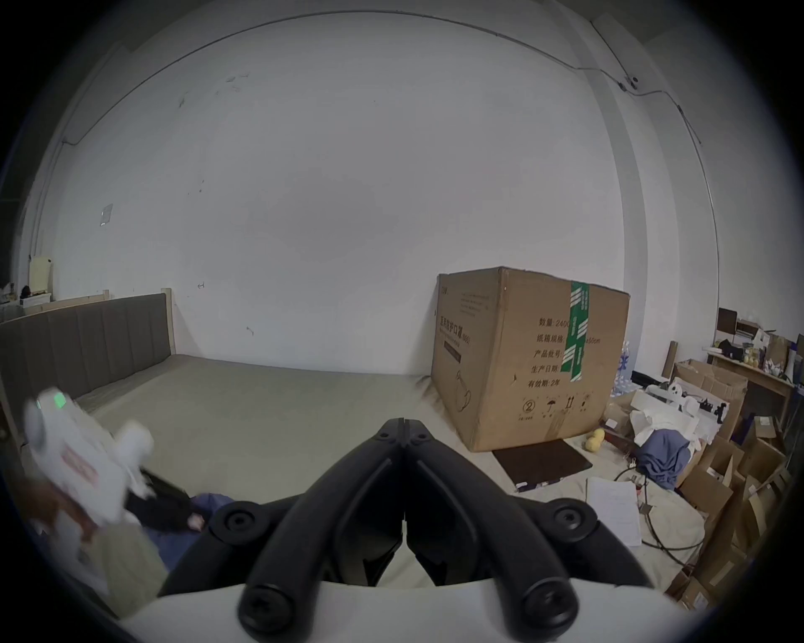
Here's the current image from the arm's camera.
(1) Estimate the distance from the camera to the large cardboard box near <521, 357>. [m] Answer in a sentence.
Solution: The camera is separated from the large cardboard box near <521, 357> by 0.536 m.
